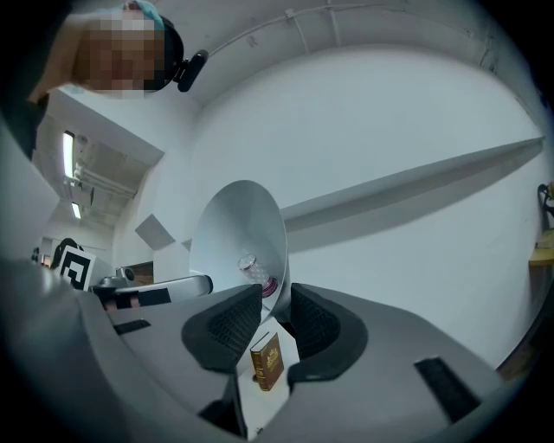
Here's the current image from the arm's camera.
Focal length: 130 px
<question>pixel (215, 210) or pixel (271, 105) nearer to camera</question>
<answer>Pixel (215, 210).</answer>
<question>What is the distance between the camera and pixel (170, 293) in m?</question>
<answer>About 0.099 m.</answer>
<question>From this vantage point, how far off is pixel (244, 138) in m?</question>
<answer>About 0.652 m.</answer>
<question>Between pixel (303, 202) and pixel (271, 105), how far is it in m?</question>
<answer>About 0.695 m.</answer>
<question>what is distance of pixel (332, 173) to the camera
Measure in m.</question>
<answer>About 0.421 m.</answer>
